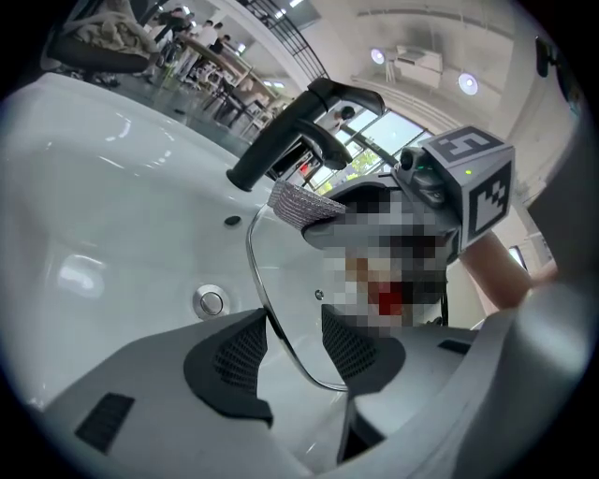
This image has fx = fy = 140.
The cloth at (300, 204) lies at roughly 0.12 meters from the camera.
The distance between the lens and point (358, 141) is 3.99 meters.
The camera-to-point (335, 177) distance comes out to 4.31 meters.
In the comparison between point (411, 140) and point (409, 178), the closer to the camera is point (409, 178).
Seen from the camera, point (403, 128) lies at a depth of 3.20 meters.
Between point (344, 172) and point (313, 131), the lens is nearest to point (313, 131).
